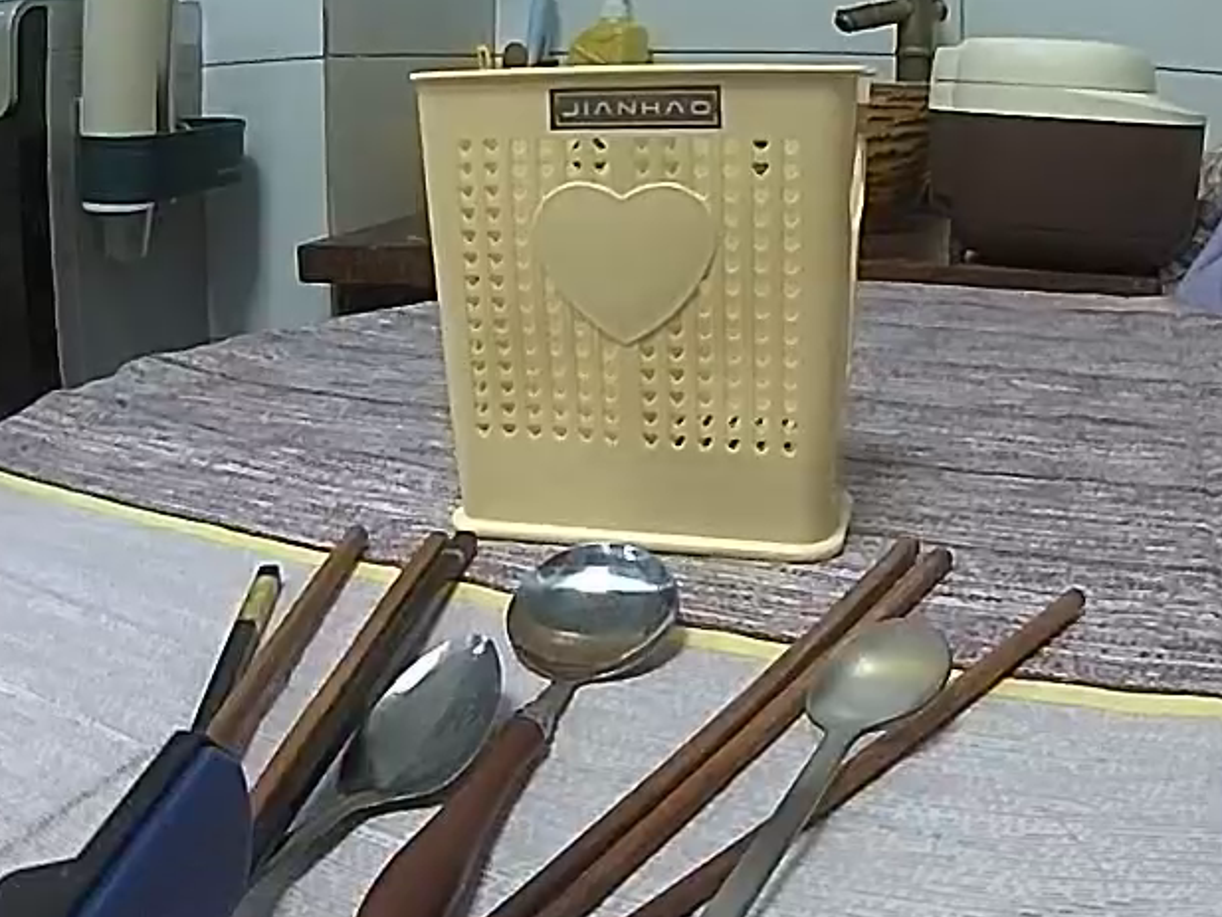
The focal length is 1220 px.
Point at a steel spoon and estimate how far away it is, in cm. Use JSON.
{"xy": [882, 672], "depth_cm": 28.2}
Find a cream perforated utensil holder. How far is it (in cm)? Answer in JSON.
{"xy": [638, 234], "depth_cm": 36.5}
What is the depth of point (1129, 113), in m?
0.902
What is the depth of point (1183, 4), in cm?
130.8
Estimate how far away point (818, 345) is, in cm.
36.9
